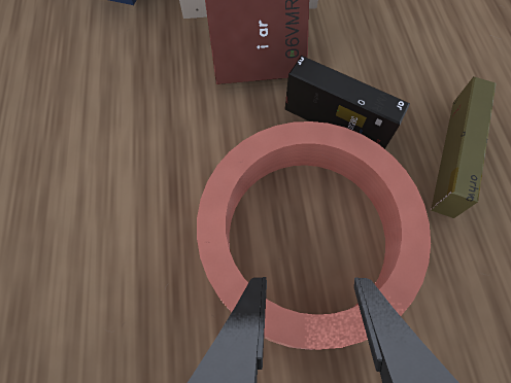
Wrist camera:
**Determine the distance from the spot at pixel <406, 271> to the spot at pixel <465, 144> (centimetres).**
7

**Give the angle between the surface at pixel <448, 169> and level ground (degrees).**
90

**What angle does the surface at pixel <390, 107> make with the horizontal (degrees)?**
0

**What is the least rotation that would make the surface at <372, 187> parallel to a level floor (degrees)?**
90

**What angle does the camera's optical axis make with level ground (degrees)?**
68

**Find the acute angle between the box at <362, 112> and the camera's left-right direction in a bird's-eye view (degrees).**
30

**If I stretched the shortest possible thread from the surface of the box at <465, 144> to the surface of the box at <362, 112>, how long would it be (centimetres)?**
3

